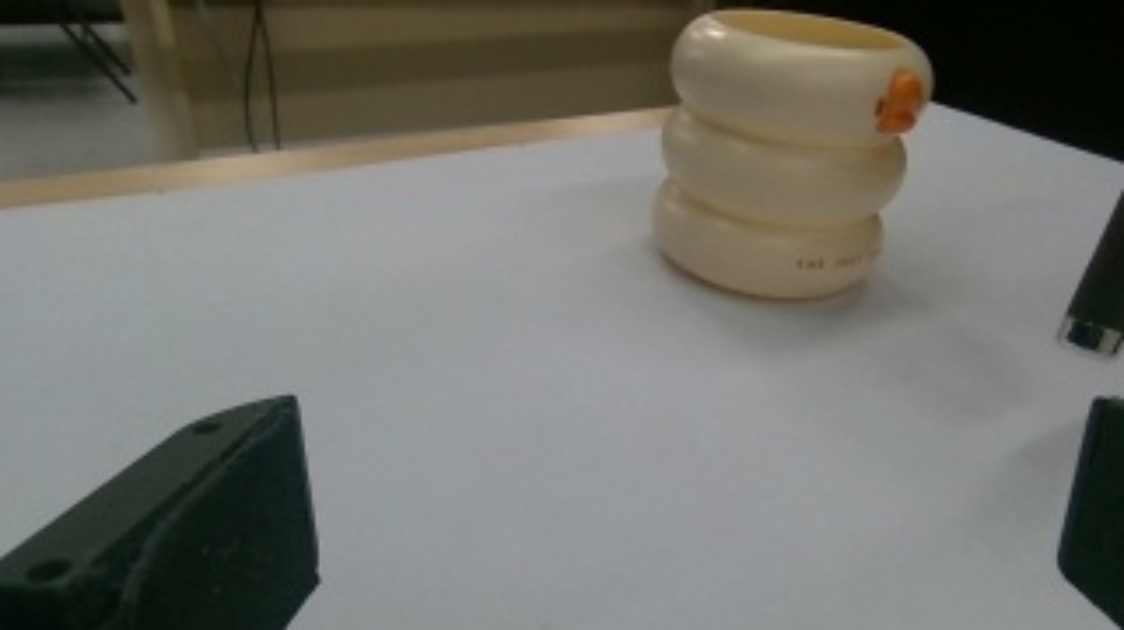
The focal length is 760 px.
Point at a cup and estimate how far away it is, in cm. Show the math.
Position in the image: (775, 155)
Edges: (663, 139), (906, 172)
Apparent size = sqrt((906 - 663)^2 + (172 - 139)^2) = 245 px
Physical size: about 9.7 cm
Distance from the camera = focal length * physical size / apparent size = 760 * 9.7 / 245 = 30.1 cm
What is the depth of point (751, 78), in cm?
27.3
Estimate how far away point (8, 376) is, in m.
0.233
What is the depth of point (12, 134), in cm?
231.6
